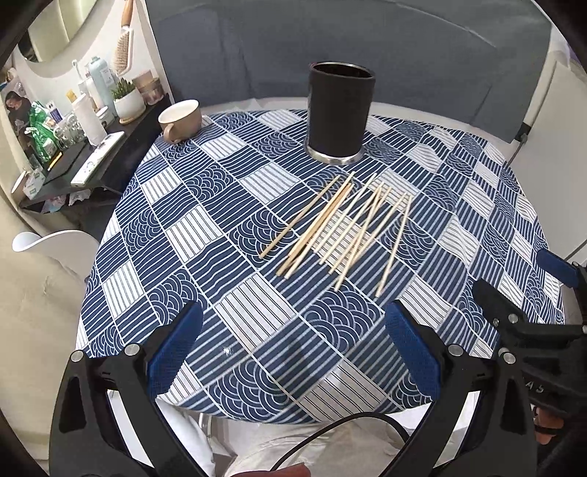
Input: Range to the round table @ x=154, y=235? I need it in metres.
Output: 0.312 m
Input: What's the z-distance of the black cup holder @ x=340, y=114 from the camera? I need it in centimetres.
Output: 30.1 cm
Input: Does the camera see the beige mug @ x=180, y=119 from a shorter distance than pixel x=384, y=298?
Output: no
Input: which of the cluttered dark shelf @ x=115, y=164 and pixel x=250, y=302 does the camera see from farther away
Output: the cluttered dark shelf @ x=115, y=164
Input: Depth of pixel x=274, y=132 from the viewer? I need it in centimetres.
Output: 43.7 cm
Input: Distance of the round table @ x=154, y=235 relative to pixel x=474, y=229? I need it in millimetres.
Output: 550 mm
